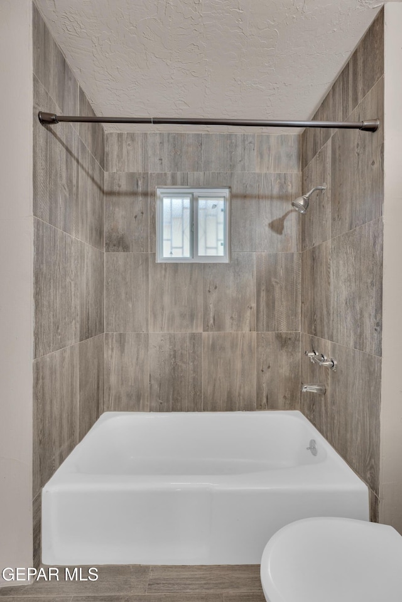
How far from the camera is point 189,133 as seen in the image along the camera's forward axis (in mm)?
2322

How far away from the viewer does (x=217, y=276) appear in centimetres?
233

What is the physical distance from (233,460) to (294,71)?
235 centimetres

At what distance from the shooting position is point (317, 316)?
6.70 feet

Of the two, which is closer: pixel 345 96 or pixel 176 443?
pixel 345 96

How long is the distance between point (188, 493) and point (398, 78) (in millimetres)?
1928

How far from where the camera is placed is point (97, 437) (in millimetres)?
2016

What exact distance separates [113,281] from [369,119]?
1750 mm

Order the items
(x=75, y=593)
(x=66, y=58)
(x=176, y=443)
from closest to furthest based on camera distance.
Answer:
(x=75, y=593) → (x=66, y=58) → (x=176, y=443)

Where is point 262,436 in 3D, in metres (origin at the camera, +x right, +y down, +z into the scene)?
(0.41, 0.92, 2.23)

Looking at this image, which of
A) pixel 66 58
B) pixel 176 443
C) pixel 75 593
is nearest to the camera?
pixel 75 593

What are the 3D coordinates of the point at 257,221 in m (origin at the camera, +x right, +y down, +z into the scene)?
(0.40, -0.57, 2.35)

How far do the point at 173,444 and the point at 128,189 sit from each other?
70.8 inches

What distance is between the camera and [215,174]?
2.33m

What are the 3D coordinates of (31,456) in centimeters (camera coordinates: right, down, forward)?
(-69, 64, 135)

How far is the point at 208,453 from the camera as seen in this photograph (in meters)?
2.23

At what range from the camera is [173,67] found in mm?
1683

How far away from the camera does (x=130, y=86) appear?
1.84 meters

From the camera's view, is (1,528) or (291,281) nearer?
(1,528)

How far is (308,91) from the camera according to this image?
1891 millimetres

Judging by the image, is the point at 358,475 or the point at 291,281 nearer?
the point at 358,475

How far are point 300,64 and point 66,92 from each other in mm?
1194

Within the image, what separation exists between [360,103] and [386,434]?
1.47 m
